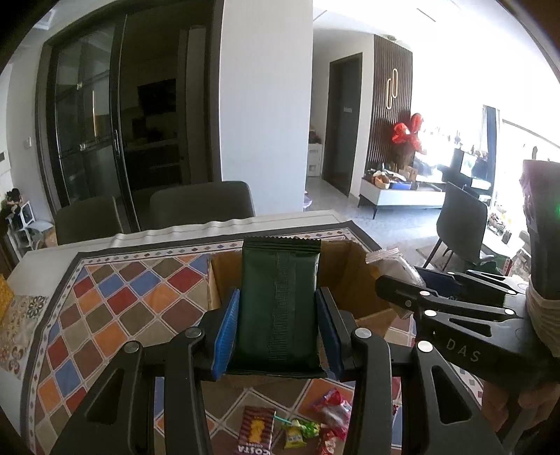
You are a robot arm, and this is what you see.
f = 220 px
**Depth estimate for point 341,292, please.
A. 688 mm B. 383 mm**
B. 383 mm

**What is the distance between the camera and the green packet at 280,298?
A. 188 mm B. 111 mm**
B. 111 mm

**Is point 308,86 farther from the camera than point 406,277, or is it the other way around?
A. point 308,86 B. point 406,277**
A. point 308,86

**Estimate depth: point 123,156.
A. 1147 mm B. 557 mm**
A. 1147 mm

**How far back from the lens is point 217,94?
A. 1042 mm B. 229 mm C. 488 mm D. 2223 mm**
A. 1042 mm

